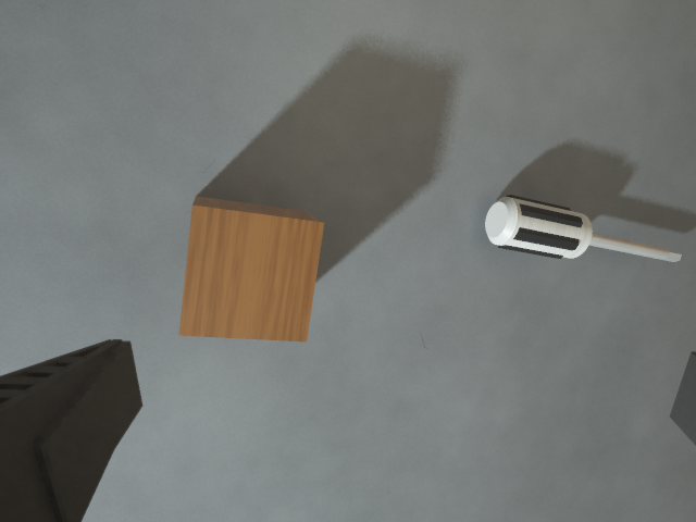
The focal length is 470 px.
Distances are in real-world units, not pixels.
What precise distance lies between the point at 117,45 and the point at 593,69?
0.218 m

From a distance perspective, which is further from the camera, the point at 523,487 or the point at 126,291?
the point at 523,487

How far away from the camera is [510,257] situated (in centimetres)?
24.2

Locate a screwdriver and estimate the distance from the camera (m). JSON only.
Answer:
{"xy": [555, 232], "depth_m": 0.218}

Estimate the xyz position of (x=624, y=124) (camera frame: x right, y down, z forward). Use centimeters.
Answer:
(14.6, -7.2, 24.6)

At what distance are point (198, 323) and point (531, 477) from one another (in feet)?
0.739

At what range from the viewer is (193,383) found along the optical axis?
208 mm

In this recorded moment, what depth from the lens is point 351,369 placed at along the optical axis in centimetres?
22.9

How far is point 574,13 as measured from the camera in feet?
0.739

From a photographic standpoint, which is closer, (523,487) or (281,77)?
(281,77)

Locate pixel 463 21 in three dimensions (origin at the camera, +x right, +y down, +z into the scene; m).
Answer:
(0.052, -0.108, 0.211)

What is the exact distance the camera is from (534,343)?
0.258 metres

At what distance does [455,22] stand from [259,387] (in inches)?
7.43

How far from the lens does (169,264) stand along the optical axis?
7.70 inches

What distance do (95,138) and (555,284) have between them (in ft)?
0.755

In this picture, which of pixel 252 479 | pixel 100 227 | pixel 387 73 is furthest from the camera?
pixel 252 479

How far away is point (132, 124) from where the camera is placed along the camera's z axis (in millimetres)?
181

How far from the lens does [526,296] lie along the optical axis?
0.820 feet

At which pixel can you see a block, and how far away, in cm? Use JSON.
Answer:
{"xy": [249, 271], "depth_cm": 16.1}
